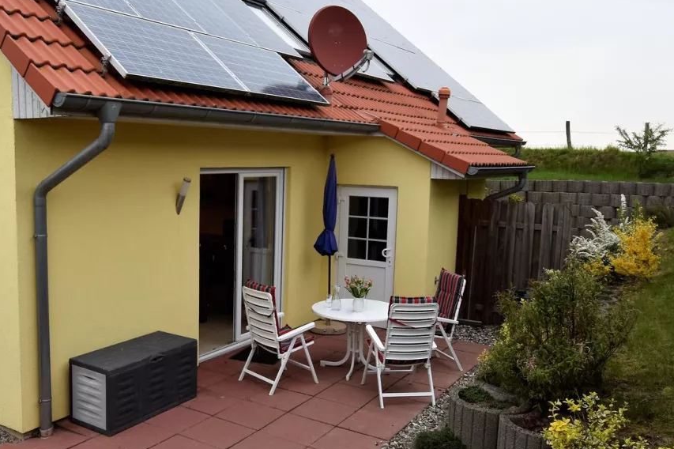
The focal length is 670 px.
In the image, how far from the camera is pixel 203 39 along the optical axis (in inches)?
280

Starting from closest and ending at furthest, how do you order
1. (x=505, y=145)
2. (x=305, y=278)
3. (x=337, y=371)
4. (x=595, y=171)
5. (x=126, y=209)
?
(x=126, y=209) < (x=337, y=371) < (x=305, y=278) < (x=505, y=145) < (x=595, y=171)

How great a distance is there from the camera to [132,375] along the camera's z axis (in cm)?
611

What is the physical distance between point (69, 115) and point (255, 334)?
354cm

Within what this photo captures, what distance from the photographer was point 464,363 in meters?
8.88

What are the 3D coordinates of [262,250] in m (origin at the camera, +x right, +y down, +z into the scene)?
(-1.04, 0.36, 9.17)

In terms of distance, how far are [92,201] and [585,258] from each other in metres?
7.42

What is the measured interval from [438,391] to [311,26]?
198 inches

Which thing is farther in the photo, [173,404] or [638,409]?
[173,404]

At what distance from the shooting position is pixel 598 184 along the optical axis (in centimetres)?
2078

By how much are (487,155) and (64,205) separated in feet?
21.7

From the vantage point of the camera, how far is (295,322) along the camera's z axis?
9.68 metres

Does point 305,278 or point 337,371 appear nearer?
point 337,371

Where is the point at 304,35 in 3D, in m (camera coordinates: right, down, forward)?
(-0.54, -2.93, 10.52)

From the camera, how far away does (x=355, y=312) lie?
26.4ft

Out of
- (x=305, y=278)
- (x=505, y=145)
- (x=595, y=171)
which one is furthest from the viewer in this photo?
(x=595, y=171)

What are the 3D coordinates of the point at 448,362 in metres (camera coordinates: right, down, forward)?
(1.39, 1.78, 8.88)

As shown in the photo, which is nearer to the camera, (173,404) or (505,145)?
(173,404)

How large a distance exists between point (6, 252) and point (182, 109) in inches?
79.4

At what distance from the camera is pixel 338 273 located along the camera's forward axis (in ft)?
33.7

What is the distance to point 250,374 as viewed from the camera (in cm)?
773

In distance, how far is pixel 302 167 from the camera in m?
9.44

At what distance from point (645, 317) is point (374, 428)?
3100 millimetres
